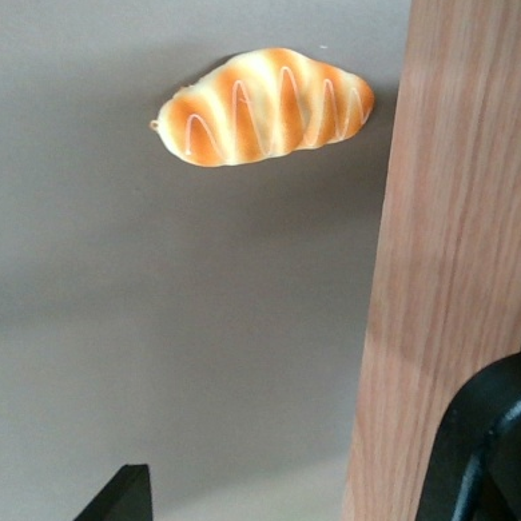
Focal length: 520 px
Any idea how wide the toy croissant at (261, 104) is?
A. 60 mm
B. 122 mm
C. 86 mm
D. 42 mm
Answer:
A
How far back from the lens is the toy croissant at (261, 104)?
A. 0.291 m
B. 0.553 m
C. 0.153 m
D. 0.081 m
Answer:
A
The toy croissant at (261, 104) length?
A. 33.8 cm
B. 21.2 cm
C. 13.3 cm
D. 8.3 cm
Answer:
C
